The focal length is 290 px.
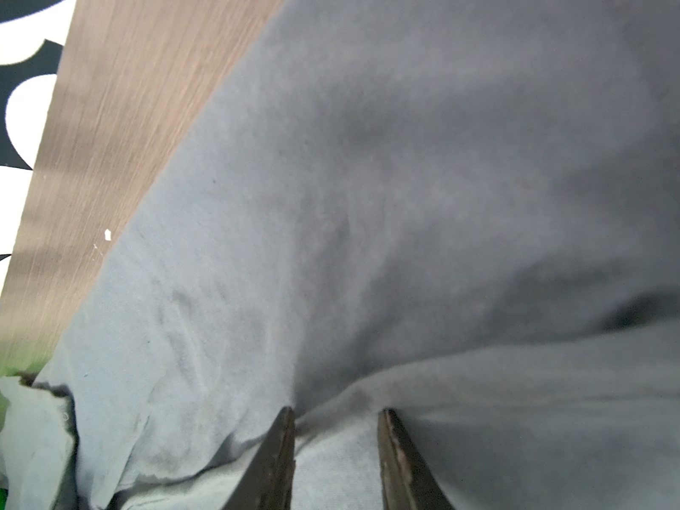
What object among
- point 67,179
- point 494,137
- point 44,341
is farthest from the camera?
point 44,341

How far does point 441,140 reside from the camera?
7.6cm

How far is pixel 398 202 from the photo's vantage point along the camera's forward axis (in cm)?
8.3

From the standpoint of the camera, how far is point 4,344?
0.32 metres

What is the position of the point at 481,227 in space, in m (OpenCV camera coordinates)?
(0.036, -0.007, 0.073)

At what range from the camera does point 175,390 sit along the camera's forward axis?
15.1 centimetres

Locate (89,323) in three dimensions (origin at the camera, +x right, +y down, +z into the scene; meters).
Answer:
(-0.177, 0.045, 0.201)

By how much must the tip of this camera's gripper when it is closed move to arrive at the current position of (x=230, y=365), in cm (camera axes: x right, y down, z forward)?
(-4.8, -0.4, 3.5)

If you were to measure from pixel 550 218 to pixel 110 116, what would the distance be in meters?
0.21

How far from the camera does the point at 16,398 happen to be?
0.28 meters

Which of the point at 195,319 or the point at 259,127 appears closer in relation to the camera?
the point at 259,127

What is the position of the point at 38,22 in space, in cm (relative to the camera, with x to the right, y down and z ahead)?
(-20.0, -14.6, 19.1)

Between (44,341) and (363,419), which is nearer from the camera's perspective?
(363,419)

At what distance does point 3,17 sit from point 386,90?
0.862 ft

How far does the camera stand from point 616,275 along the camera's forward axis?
0.06 m

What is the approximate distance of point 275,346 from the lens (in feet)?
0.38

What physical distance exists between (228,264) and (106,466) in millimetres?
198

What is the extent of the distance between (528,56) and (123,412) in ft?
0.85

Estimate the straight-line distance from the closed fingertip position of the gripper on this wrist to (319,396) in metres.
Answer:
0.01

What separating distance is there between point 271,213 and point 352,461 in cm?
8.9

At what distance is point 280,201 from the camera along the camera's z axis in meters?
0.11

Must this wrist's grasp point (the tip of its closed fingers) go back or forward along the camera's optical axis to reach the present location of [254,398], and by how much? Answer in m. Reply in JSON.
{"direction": "forward", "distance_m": 0.030}

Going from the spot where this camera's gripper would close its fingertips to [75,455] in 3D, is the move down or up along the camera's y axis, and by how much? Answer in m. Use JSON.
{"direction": "down", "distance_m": 0.102}

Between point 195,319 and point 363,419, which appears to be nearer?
point 363,419

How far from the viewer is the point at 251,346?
12.2 cm

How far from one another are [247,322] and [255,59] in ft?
0.32

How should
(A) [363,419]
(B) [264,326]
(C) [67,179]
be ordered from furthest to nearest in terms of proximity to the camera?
(C) [67,179] > (B) [264,326] > (A) [363,419]
